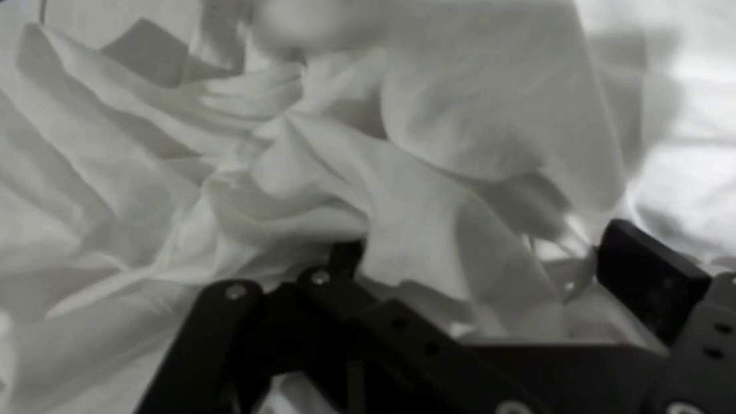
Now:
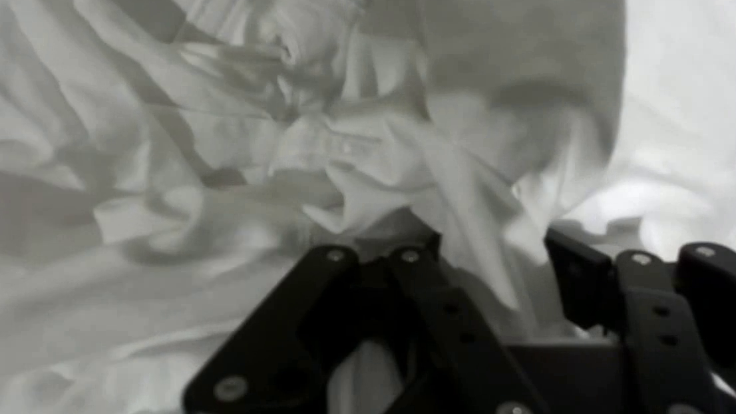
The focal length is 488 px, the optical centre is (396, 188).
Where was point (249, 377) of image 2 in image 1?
on the gripper
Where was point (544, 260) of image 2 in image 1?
moved
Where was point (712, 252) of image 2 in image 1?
moved
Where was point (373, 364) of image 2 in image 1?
on the gripper
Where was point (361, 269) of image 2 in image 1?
on the gripper
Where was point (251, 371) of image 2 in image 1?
on the gripper
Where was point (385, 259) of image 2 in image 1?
on the gripper
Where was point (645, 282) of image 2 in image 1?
on the gripper
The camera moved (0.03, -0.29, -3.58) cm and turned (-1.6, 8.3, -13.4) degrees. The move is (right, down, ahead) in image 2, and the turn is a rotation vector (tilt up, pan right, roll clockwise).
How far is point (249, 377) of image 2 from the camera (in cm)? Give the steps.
In image 1: it moves with the camera, so can't triangulate
Estimated depth ≈ 8.5 cm
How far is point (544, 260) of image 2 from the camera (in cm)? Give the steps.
In image 1: it moved, so can't triangulate
Estimated depth ≈ 12.6 cm
